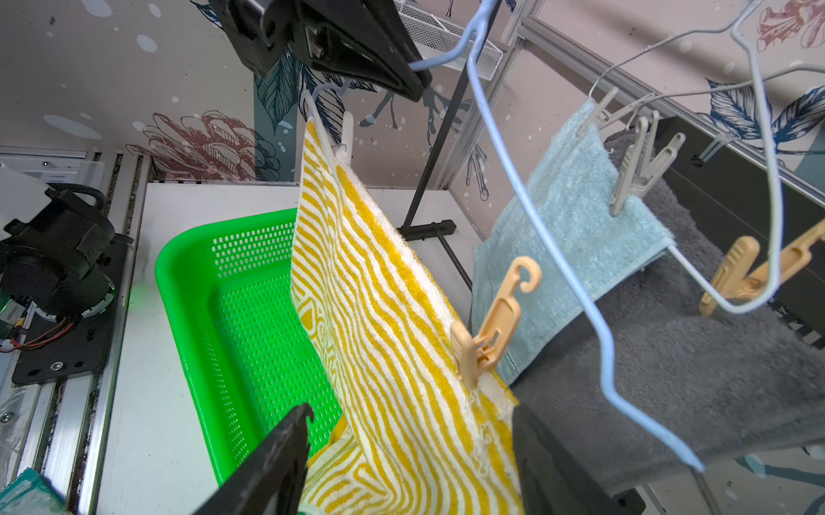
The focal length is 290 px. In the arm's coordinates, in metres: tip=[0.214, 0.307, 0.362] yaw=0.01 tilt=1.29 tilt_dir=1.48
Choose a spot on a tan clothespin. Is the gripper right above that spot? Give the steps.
Tan clothespin: pixel (484, 330)
Where the gripper would land: below the picture
Gap right in the picture ≈ 0.039 m
Gap up in the picture ≈ 0.045 m
Picture right, in the arm's axes = (cos(yaw), sin(yaw)) = (cos(0.01), sin(0.01)) = (1.000, 0.010)
Picture up, in the arm's axes = (-sin(yaw), cos(yaw)) = (-0.010, 1.000)
Move = gap right · picture right + gap up · picture up = 0.039 · (1.000, 0.010) + 0.045 · (-0.010, 1.000) = (0.039, 0.045) m
Goal = tip + move = (0.214, 0.307) + (0.039, 0.045) = (0.253, 0.352) m
Distance to move = √(0.039² + 0.045²) = 0.060 m
Lined up (within 0.02 m)? 0.060 ≥ 0.02, so no
